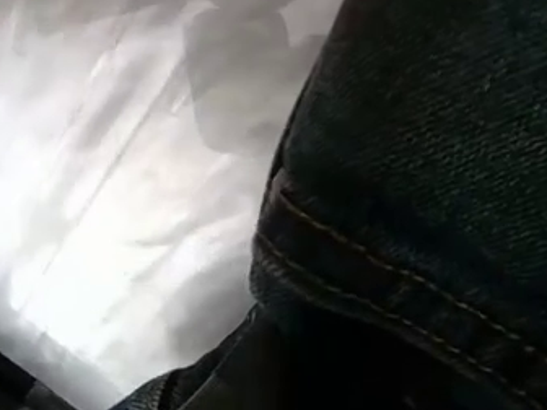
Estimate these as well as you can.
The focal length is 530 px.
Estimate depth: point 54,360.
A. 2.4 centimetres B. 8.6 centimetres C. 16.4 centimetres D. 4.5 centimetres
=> C.
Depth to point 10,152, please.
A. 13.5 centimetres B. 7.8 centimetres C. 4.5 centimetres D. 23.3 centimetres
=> A.
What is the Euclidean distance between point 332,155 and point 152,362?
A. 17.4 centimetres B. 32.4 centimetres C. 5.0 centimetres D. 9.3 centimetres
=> D.
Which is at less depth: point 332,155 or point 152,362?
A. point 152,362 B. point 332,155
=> B.
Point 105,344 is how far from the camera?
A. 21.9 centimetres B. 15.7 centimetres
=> B.
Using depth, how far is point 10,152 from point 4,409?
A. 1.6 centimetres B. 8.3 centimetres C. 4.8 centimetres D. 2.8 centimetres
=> B.
